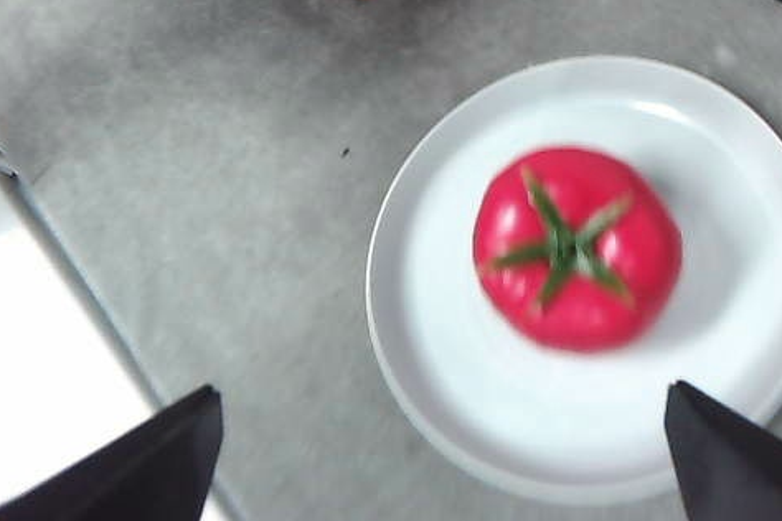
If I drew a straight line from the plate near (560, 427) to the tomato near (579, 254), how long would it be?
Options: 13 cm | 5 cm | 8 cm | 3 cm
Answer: 8 cm
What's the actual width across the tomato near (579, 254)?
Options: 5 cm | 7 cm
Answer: 7 cm
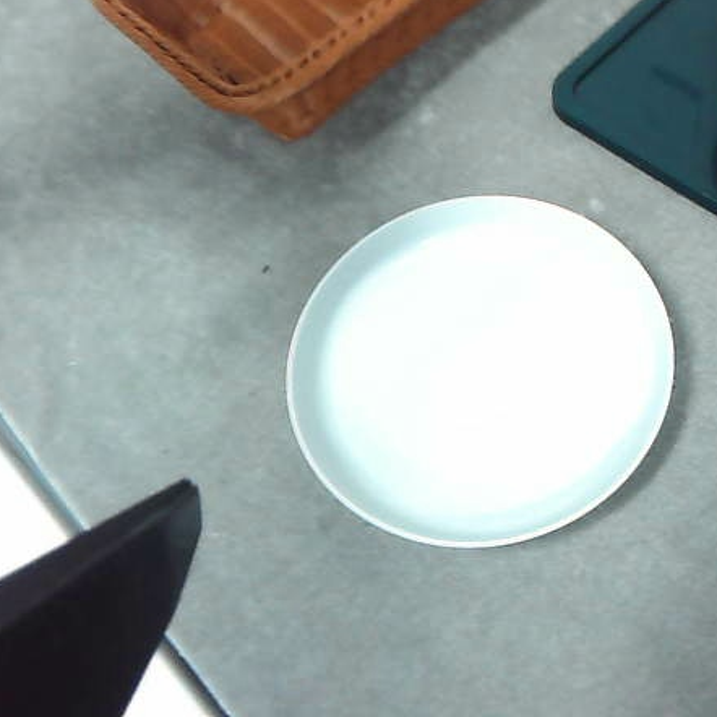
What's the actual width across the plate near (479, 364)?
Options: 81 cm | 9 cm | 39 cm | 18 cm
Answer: 18 cm
